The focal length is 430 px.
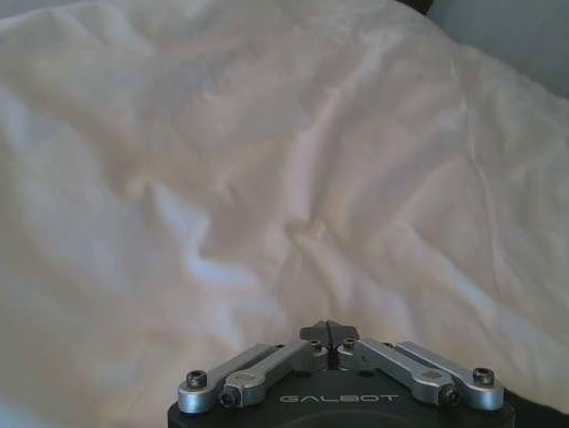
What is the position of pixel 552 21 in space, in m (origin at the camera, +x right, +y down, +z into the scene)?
(1.765, -1.269, 2.808)

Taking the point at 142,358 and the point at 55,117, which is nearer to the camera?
the point at 142,358

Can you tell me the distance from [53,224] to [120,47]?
0.697 feet

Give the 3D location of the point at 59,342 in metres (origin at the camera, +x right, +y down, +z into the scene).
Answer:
(-0.102, 0.058, 0.196)

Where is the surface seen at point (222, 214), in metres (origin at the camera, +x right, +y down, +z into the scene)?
(-0.042, 0.001, 0.297)

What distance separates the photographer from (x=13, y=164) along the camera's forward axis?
243mm

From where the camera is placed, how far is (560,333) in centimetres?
33.3

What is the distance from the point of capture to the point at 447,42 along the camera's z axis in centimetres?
110.0

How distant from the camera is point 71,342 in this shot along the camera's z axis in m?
0.20

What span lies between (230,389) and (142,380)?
0.296ft

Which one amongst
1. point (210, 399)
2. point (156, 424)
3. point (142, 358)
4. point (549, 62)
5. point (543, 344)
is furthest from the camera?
point (549, 62)

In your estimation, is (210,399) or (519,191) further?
(519,191)

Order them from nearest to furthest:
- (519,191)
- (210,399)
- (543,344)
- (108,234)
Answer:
(210,399) → (108,234) → (543,344) → (519,191)

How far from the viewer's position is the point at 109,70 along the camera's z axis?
1.162ft

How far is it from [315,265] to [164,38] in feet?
0.95

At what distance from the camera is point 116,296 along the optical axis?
22.7 cm

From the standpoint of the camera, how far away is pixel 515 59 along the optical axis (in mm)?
2969

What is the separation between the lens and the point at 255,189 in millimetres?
343

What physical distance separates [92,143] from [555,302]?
0.40 metres

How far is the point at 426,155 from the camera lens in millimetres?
498

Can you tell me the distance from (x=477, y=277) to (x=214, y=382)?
0.905ft

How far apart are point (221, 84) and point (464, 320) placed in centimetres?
31.4
